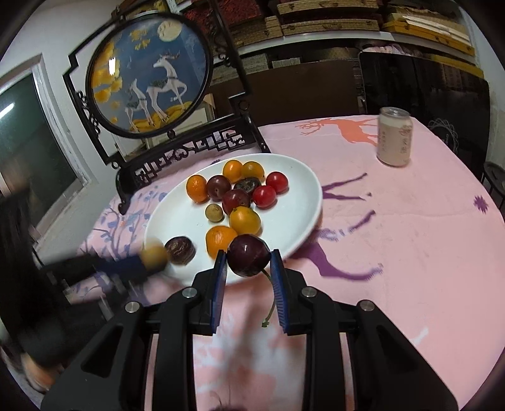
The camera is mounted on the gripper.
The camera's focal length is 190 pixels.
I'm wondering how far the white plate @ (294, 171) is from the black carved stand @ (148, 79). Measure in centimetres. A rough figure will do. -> Around 36 cm, point to point.
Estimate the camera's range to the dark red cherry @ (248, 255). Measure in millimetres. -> It's roughly 117 mm from the lens.
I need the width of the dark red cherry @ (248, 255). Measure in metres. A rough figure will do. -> My estimate is 0.03 m.
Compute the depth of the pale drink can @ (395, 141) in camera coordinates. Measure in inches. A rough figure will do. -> It's roughly 9 in from the lens.
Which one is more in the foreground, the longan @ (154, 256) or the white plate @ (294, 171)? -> That's the longan.
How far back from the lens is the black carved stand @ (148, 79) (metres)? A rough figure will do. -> About 0.31 m.
